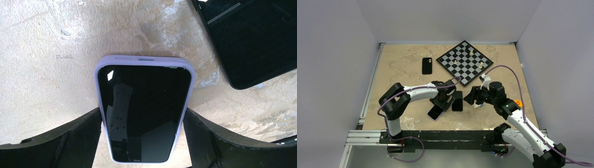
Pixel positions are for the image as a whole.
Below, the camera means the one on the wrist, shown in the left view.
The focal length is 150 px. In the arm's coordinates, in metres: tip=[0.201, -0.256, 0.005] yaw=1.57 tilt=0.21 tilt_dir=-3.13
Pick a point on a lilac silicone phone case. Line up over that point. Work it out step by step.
Lilac silicone phone case: pixel (143, 60)
Where the gripper would land: (142, 109)
Offset right in the picture ≈ 0.003 m
Offset up in the picture ≈ 0.059 m
Picture right, in the arm's axes = (cos(yaw), sin(yaw)) = (cos(1.57), sin(1.57)) = (0.001, 1.000)
Picture up, in the arm's axes = (-sin(yaw), cos(yaw)) = (-1.000, 0.001)
Move = offset right * picture right + offset up * picture up = 0.003 * (0.001, 1.000) + 0.059 * (-1.000, 0.001) = (-0.059, 0.003) m
Goal = tip + move = (0.201, -0.256) + (-0.059, 0.003) = (0.142, -0.253) m
Length of the move = sqrt((-0.059)^2 + 0.003^2) = 0.059 m
Lined up already (within 0.02 m)? 0.059 >= 0.02, so no
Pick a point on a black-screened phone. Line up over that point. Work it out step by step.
Black-screened phone: pixel (145, 108)
Where the gripper would land: (142, 109)
Offset right in the picture ≈ 0.004 m
Offset up in the picture ≈ 0.015 m
Picture right, in the arm's axes = (cos(yaw), sin(yaw)) = (cos(1.57), sin(1.57)) = (0.001, 1.000)
Picture up, in the arm's axes = (-sin(yaw), cos(yaw)) = (-1.000, 0.001)
Move = offset right * picture right + offset up * picture up = 0.004 * (0.001, 1.000) + 0.015 * (-1.000, 0.001) = (-0.015, 0.004) m
Goal = tip + move = (0.201, -0.256) + (-0.015, 0.004) = (0.186, -0.252) m
Length of the move = sqrt((-0.015)^2 + 0.004^2) = 0.016 m
Lined up already (within 0.02 m)? 0.016 < 0.02, so yes
